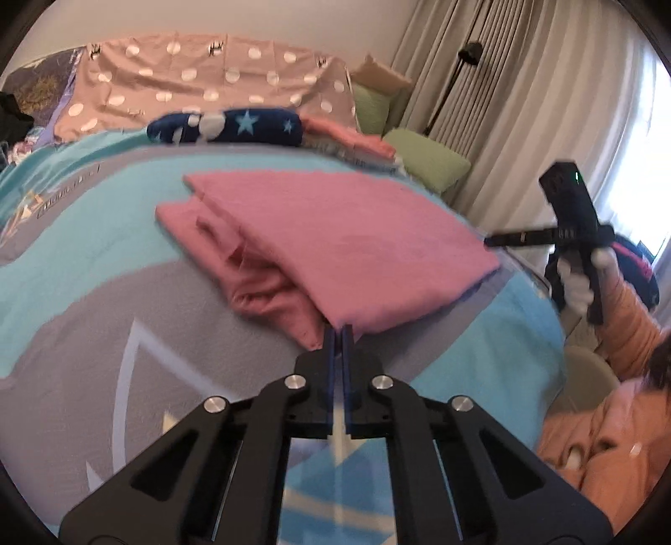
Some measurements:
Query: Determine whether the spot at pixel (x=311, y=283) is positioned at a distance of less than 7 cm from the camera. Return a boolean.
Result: False
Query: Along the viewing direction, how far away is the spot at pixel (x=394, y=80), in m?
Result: About 1.311 m
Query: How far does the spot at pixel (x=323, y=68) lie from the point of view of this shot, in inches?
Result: About 43.1 in
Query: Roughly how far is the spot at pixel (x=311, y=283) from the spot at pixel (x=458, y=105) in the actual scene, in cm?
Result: About 160.9 cm
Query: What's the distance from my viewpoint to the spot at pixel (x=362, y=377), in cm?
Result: About 8.8 cm
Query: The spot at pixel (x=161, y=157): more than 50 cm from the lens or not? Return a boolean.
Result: False
